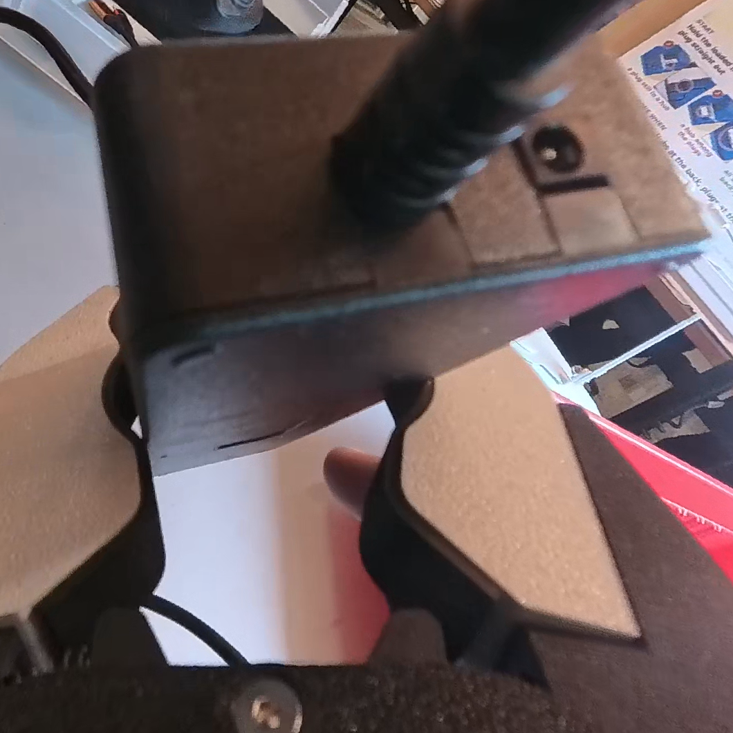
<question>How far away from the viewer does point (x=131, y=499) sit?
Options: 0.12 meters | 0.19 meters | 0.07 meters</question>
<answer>0.07 meters</answer>
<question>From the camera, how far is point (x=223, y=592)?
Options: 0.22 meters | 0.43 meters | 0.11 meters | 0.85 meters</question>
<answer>0.22 meters</answer>
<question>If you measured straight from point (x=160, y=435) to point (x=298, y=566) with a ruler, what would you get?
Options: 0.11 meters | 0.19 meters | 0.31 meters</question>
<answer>0.19 meters</answer>
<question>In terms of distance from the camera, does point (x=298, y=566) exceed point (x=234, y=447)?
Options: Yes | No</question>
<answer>Yes</answer>
